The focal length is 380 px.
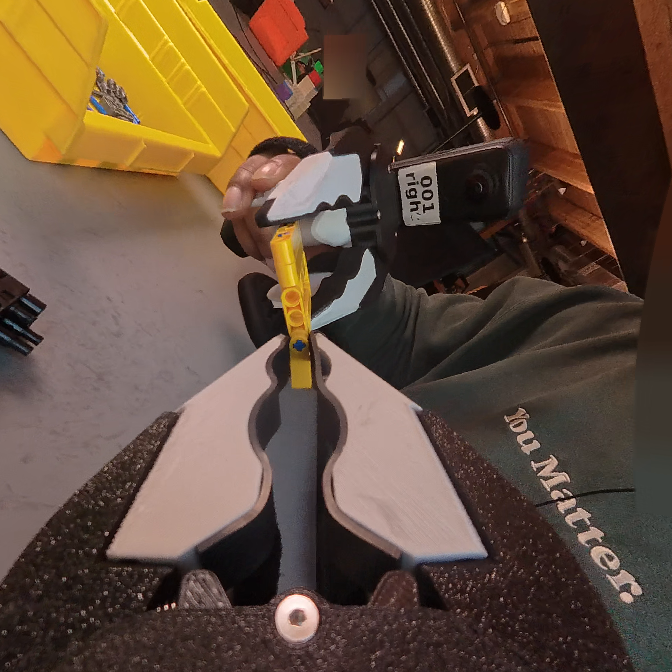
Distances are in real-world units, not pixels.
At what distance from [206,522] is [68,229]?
0.249 meters

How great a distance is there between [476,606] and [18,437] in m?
0.177

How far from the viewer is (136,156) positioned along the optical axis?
0.941ft

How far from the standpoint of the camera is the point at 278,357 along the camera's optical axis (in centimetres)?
12.3

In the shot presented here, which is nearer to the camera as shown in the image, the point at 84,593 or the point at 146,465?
the point at 84,593

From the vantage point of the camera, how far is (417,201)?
11.35 inches

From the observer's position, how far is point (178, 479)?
73mm

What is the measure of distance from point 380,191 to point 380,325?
21.5 centimetres

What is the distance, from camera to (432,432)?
9.0 centimetres

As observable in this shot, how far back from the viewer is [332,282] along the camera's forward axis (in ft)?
0.718

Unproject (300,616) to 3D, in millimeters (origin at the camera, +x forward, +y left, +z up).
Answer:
(50, 5, -40)

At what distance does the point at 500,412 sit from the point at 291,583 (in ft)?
0.628

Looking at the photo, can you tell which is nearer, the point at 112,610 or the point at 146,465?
the point at 112,610

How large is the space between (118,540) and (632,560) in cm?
24.4

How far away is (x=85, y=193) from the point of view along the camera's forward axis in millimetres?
275

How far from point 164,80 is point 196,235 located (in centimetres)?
15.3

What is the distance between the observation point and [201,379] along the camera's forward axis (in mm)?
262

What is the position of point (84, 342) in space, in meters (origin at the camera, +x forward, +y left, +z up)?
(0.198, 0.137, -0.004)

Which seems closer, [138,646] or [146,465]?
[138,646]

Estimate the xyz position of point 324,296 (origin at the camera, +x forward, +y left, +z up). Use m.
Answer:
(0.205, 0.007, 0.019)

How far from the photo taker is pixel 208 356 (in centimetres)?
28.4
